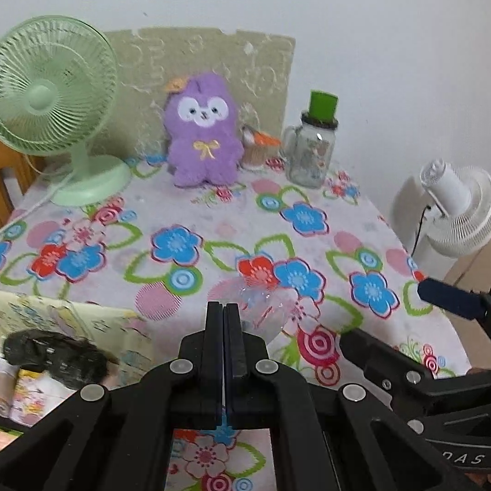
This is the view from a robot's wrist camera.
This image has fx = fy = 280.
Question: How far off is the green desk fan at (49, 99) from whoever took this picture? Use inches. Just the number.
Answer: 11.4

Question: Determine whether the purple plush toy is wider than 10 in. Write 1 for yes and 0 for no.
Answer: 0

Question: Which has the lower depth value, the white floor fan at (449, 210) or the flowered table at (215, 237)?
Answer: flowered table

Question: which is deeper the green lid or the small toothpick holder
Answer: small toothpick holder

